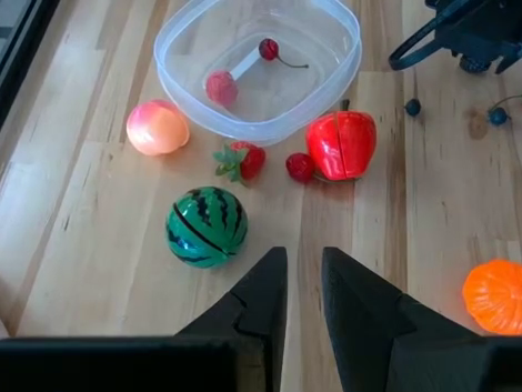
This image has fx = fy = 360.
Which sideways direction is toward the striped ball at (207, 225) for the gripper, left or right? Answer: left
To avoid the pale orange ball at (157, 127), does the gripper go right or left? Answer: right
In the photo, is the pale orange ball at (157, 127) right or left of the cherry? Answer: left
In the image, to move the cherry to the striped ball at (207, 225), is the direction down or up? Answer: down
If the pale orange ball at (157, 127) is your reference, is the cherry up or down in this image? Answer: up
